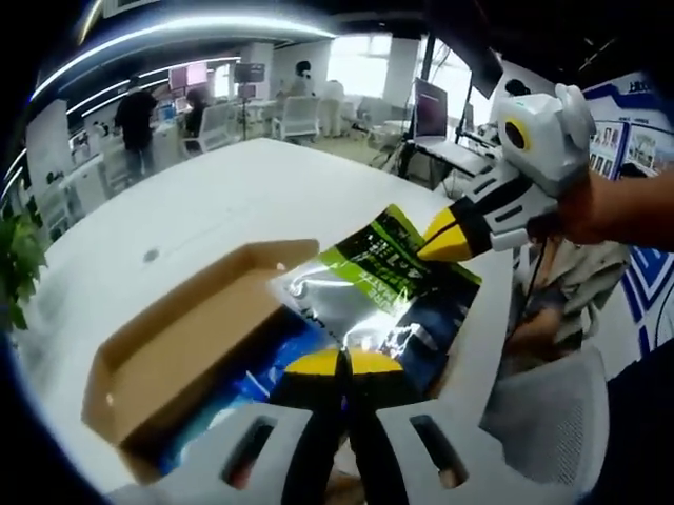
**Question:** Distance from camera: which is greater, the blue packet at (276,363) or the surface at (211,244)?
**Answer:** surface at (211,244)

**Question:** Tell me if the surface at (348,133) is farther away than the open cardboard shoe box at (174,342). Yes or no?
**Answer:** Yes.

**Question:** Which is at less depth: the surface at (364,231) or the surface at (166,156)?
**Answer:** surface at (364,231)

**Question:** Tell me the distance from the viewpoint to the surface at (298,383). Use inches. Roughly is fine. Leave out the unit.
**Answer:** 3

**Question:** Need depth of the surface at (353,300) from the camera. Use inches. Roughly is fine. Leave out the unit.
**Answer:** 6

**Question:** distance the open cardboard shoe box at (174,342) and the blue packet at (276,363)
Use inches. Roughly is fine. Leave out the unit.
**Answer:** 6

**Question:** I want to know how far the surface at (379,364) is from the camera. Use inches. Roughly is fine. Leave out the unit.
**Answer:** 3

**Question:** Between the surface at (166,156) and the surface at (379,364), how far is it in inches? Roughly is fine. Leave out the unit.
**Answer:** 120

